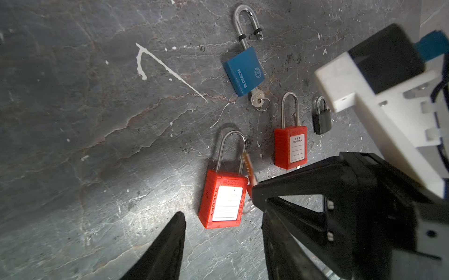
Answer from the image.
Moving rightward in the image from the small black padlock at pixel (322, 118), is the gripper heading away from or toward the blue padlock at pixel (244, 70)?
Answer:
away from
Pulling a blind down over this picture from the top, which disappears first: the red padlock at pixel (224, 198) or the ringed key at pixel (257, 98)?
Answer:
the ringed key
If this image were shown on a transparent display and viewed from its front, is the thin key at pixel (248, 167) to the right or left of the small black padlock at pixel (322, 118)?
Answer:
left
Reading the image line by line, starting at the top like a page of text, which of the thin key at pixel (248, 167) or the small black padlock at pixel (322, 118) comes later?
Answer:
the thin key
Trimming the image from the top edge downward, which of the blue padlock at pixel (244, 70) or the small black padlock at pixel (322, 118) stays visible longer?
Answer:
the small black padlock
